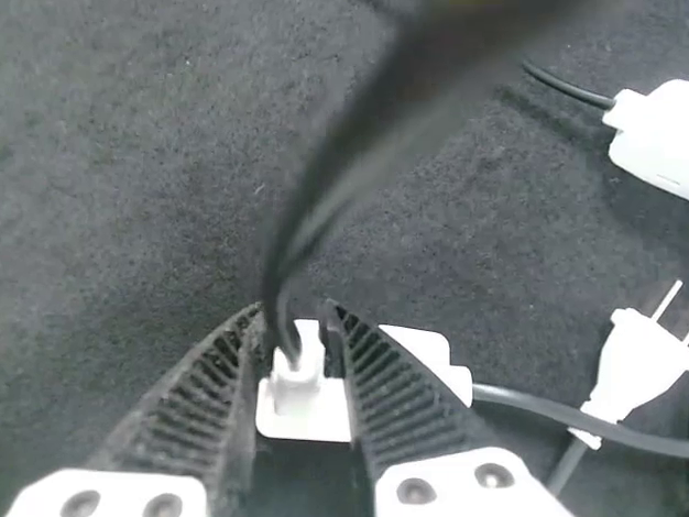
In the real scene, the spot at pixel 553,311 and the white plug at 303,392 are separated by 7.9 centimeters, point to point.
Seen from the camera, the white plug at 303,392 lies at a depth of 12.2 centimeters.
Looking through the camera, the spot at pixel 532,397 is about 14.4 centimeters away.
The range from the camera to the spot at pixel 237,272 is 14.6 centimeters.
